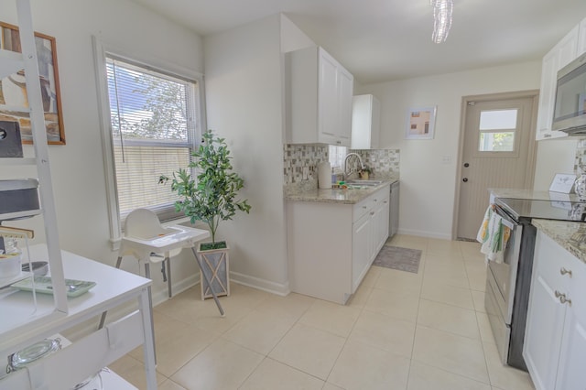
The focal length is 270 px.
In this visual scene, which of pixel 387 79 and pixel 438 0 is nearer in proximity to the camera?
pixel 438 0

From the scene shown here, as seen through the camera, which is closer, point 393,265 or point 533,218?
point 533,218

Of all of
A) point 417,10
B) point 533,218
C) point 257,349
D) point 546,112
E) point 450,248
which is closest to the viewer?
point 533,218

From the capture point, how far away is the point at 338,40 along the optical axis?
2639 mm

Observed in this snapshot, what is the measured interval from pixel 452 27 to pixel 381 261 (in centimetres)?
241

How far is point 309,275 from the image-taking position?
7.86 ft

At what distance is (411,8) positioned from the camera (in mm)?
2051

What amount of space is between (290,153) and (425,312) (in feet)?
5.65

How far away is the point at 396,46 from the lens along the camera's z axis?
2.77 metres

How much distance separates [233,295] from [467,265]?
2.57m

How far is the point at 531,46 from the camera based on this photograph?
2777 mm

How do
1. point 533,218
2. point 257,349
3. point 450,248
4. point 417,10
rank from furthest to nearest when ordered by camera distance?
point 450,248
point 417,10
point 257,349
point 533,218

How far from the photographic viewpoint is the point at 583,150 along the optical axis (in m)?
2.39

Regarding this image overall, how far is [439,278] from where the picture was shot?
2723 millimetres

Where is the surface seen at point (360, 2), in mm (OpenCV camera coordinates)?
(489, -1402, 1975)

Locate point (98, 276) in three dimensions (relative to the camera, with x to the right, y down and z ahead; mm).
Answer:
(-786, 327, 1097)

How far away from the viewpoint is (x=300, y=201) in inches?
92.3

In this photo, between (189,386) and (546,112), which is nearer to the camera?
(189,386)

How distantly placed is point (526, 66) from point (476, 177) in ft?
4.63

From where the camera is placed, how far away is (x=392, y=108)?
13.4 ft

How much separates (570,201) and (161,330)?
311 centimetres

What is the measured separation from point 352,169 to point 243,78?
2.41 metres

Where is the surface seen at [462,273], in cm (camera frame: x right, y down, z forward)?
(178, 82, 285)
